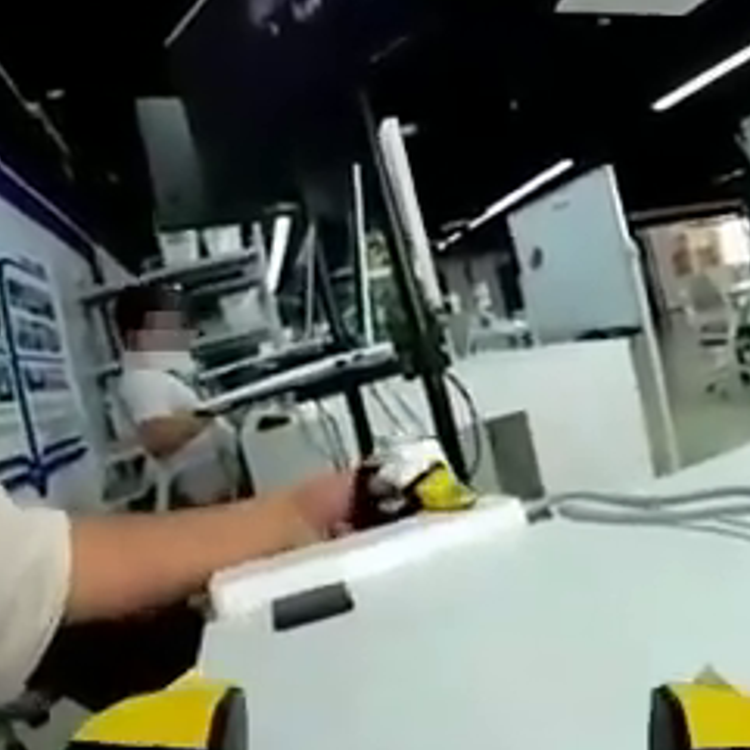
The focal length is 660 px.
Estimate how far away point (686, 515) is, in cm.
37.3
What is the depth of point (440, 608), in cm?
34.3
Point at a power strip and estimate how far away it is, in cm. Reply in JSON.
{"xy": [244, 589], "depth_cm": 40.0}
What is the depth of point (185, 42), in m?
1.019
